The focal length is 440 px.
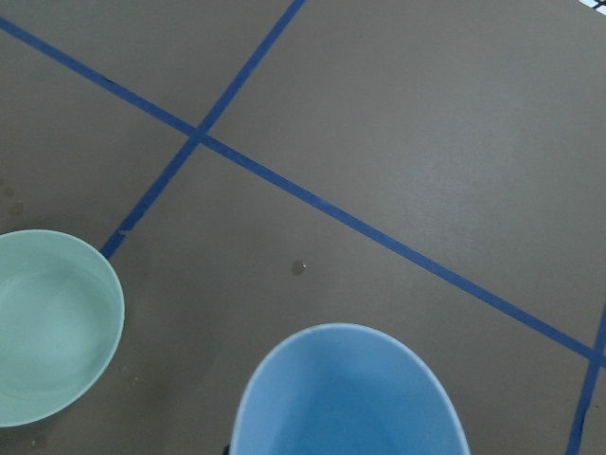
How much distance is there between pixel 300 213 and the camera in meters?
0.371

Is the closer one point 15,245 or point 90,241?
point 15,245

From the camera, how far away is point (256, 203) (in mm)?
369

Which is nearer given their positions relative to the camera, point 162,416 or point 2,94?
point 162,416

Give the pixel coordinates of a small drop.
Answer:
[298, 266]

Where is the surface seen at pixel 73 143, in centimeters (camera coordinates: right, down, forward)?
(-19.1, -6.8, 36.3)

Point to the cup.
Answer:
[345,399]

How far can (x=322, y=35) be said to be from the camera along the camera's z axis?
1.441 feet

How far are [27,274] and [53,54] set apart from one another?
204mm

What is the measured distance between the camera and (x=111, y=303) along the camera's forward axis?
1.018 ft

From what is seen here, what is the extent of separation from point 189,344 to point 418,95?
312mm

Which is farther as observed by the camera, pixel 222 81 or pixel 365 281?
pixel 222 81

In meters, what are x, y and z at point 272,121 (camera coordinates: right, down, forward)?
(-0.028, -0.095, 0.397)

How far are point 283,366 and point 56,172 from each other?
0.988ft

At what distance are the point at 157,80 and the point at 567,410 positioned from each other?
444 millimetres

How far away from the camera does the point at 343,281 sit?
0.357 meters

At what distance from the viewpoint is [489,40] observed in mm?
470

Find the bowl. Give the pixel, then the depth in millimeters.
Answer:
[47,328], 310 millimeters

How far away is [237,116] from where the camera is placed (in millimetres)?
394

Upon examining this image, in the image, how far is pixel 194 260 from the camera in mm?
345
